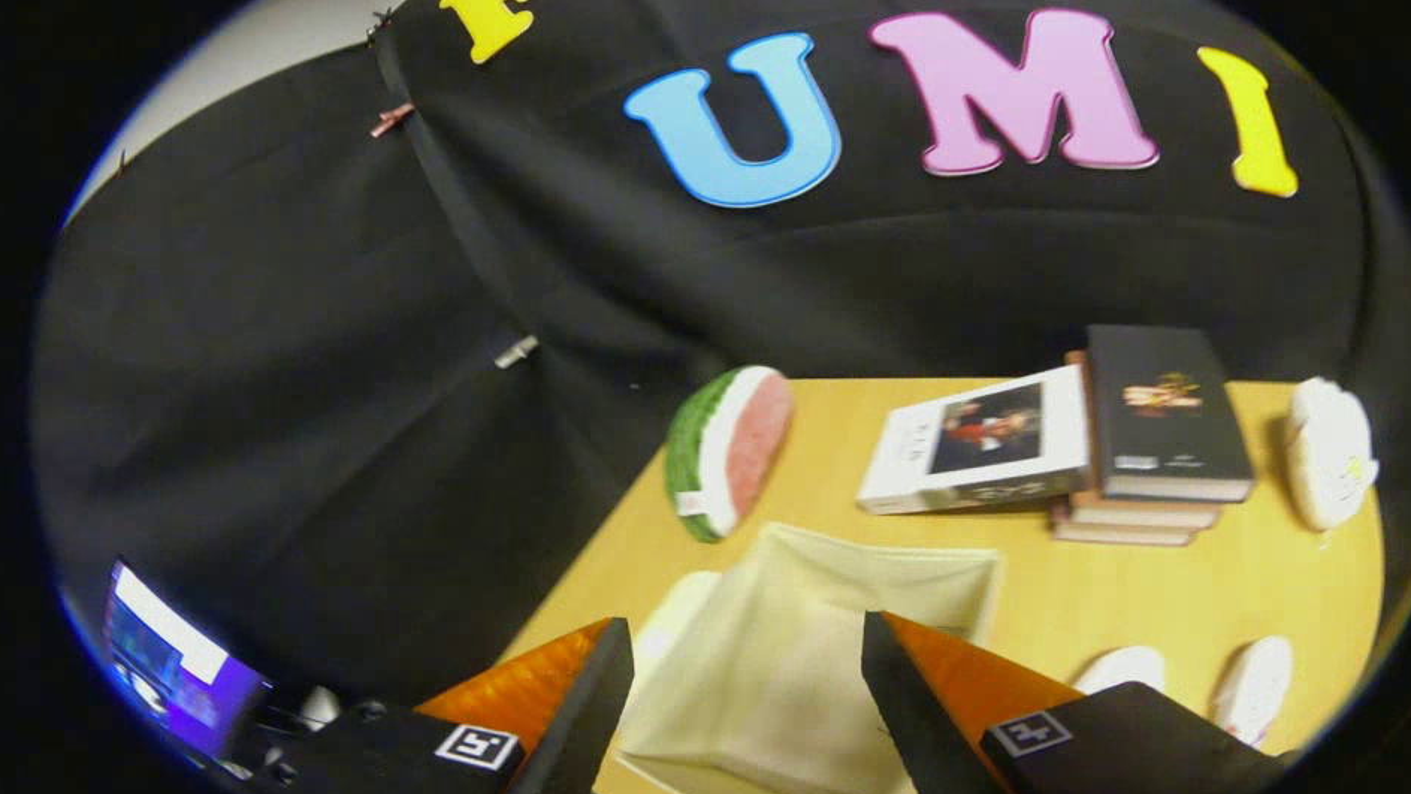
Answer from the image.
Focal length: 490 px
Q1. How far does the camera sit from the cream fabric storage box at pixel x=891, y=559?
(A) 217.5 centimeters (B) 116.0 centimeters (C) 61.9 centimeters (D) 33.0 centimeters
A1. (D) 33.0 centimeters

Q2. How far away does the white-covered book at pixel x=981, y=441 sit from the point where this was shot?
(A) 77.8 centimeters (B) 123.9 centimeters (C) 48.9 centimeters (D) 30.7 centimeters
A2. (C) 48.9 centimeters

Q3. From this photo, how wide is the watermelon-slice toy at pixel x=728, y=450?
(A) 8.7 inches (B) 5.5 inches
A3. (B) 5.5 inches

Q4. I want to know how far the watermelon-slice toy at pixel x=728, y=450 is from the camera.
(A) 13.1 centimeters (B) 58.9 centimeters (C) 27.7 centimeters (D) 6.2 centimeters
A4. (B) 58.9 centimeters

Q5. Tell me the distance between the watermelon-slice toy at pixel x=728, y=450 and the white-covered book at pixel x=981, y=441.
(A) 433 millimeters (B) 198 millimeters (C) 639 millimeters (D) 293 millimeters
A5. (D) 293 millimeters

